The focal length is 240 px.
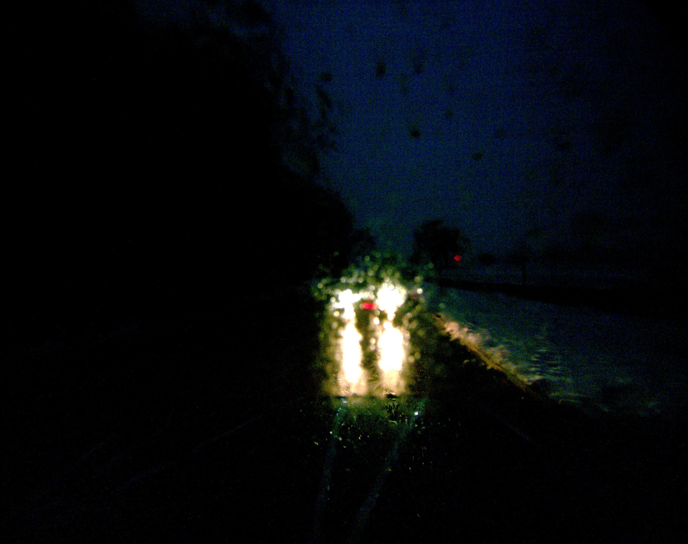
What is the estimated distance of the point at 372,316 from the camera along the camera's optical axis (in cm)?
779

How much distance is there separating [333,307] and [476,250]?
20887 mm

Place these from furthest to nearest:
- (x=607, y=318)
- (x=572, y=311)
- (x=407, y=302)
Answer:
(x=407, y=302), (x=572, y=311), (x=607, y=318)

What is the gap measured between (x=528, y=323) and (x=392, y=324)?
3358mm

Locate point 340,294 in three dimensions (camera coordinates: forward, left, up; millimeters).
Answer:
(16421, 307, -1327)

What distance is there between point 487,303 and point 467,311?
1675mm

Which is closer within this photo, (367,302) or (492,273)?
(367,302)

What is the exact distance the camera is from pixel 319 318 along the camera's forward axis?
28.7ft

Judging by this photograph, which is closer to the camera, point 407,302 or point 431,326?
point 431,326

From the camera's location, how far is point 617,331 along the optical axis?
481cm

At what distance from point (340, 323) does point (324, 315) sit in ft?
4.35

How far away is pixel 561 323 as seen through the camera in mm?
5571

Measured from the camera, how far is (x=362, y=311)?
25.5 ft

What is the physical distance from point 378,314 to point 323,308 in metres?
3.74

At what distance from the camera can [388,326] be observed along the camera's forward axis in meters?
7.13

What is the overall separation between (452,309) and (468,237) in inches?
815

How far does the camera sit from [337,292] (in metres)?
17.5

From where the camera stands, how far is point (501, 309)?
764 centimetres

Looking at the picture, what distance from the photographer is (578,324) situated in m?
5.44

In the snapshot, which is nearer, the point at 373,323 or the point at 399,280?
the point at 373,323

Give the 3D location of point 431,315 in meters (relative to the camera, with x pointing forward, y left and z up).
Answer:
(7.92, -2.82, -1.33)

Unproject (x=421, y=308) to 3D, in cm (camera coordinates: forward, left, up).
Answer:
(928, -294, -131)

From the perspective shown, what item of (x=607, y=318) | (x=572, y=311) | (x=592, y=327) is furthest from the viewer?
(x=572, y=311)
